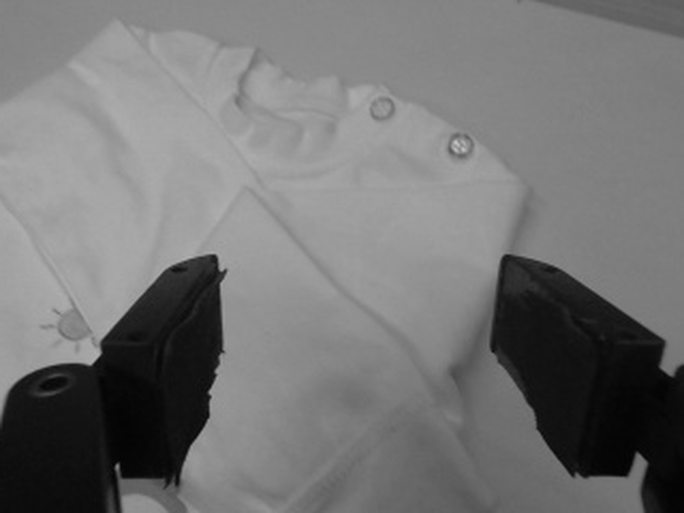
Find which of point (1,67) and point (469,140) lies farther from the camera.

point (1,67)

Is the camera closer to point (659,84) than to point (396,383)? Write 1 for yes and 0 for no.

0

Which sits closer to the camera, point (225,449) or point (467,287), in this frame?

point (225,449)

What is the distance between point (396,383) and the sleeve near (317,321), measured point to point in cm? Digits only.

3.9

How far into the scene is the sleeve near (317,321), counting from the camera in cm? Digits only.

18.5

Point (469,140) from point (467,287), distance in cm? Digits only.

7.2

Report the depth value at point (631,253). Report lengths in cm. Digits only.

20.1

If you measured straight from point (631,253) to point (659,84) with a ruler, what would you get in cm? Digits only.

10.9

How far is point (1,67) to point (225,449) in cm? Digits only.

27.1

